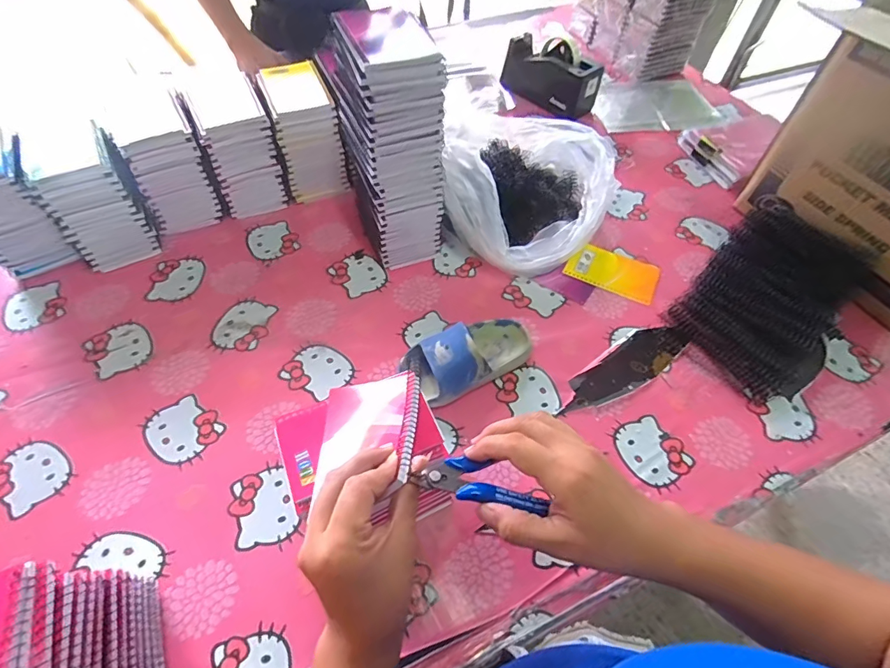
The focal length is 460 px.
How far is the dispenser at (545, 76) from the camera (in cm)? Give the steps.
Edge pixels: (507, 50), (596, 98)
Physical size ≈ 20.5 cm
Size in pixels = √((596 − 507)² + (98 − 50)²) = 101 px
Depth = focal length × physical size ÷ size in pixels = 460 × 20.5 ÷ 101 = 93.4 cm
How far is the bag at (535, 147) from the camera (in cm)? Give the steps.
Edge pixels: (449, 83), (554, 268)
Physical size ≈ 33.0 cm
Size in pixels = √((554 − 449)² + (268 − 83)²) = 213 px
Depth = focal length × physical size ÷ size in pixels = 460 × 33.0 ÷ 213 = 71.3 cm
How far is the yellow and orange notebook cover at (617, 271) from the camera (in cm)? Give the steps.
Edge pixels: (570, 257), (656, 287)
Physical size ≈ 13.5 cm
Size in pixels = √((656 − 570)² + (287 − 257)²) = 91 px
Depth = focal length × physical size ÷ size in pixels = 460 × 13.5 ÷ 91 = 68.2 cm
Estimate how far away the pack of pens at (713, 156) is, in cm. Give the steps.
Edge pixels: (683, 131), (736, 183)
Physical size ≈ 13.4 cm
Size in pixels = √((736 − 683)² + (183 − 131)²) = 74 px
Depth = focal length × physical size ÷ size in pixels = 460 × 13.4 ÷ 74 = 83.3 cm
